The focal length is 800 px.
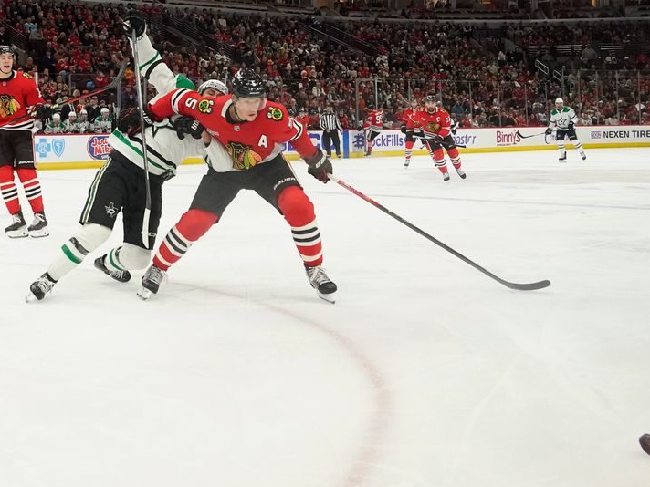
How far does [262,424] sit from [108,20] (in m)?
19.0

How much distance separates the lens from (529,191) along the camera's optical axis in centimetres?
870

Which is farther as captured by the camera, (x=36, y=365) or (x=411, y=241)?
(x=411, y=241)

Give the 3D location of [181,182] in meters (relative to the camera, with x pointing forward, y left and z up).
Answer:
(10.66, 1.91, 0.81)

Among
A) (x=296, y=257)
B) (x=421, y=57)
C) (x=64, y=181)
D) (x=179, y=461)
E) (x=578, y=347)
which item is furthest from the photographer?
(x=421, y=57)

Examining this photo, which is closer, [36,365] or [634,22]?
[36,365]

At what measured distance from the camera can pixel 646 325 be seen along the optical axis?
117 inches

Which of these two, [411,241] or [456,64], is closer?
[411,241]

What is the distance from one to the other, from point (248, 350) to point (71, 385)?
0.62 m

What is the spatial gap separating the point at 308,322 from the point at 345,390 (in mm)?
872

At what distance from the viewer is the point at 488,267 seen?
4303 mm

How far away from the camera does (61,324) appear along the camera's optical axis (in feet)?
10.4

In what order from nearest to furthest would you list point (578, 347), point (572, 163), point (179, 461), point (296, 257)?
point (179, 461)
point (578, 347)
point (296, 257)
point (572, 163)

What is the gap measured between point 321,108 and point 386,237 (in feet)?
42.4

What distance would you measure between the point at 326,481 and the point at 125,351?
1274 mm

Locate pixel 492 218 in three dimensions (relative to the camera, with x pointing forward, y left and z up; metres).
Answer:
(6.47, -1.35, 0.20)

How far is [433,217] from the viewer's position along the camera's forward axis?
6.71 meters

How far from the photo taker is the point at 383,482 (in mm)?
1695

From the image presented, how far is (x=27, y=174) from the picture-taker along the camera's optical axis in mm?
5935

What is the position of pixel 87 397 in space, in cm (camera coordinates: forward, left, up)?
(227, 67, -43)

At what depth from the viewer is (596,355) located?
261 centimetres

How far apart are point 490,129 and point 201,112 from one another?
54.6 ft

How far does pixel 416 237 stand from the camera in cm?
544
